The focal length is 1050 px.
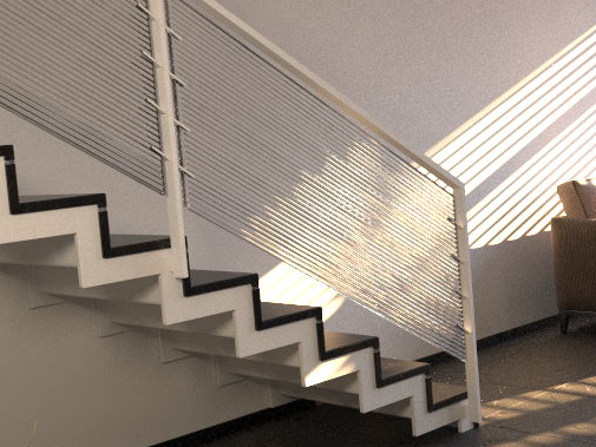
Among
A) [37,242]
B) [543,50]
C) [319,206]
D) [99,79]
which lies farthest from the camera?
[543,50]

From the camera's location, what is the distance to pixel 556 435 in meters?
4.29

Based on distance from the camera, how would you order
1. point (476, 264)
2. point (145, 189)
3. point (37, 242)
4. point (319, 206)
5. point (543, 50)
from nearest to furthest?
point (37, 242), point (319, 206), point (145, 189), point (476, 264), point (543, 50)

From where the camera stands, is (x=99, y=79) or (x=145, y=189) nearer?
(x=99, y=79)

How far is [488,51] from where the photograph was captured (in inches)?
238

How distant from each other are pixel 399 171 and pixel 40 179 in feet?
4.59

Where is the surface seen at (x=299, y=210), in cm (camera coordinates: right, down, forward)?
(0, -5, 371)

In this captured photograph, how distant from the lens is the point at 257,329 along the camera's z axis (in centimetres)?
364

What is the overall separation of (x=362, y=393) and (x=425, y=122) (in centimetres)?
209

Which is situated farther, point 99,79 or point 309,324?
point 309,324

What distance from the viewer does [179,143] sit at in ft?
11.0

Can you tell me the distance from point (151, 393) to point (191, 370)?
23cm

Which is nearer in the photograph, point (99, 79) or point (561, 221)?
point (99, 79)

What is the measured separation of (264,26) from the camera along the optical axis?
191 inches

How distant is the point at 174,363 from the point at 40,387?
25.4 inches

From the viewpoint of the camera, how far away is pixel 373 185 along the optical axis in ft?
13.0

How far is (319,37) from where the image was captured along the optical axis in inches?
201

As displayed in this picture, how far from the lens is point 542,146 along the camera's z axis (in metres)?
6.44

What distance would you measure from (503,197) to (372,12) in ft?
4.84

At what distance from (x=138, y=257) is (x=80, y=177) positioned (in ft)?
3.28

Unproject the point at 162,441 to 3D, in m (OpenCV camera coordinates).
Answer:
(-0.58, 0.93, 4.47)

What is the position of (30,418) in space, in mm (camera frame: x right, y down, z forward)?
(-1035, 752, 4036)

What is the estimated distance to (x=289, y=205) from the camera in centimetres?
368
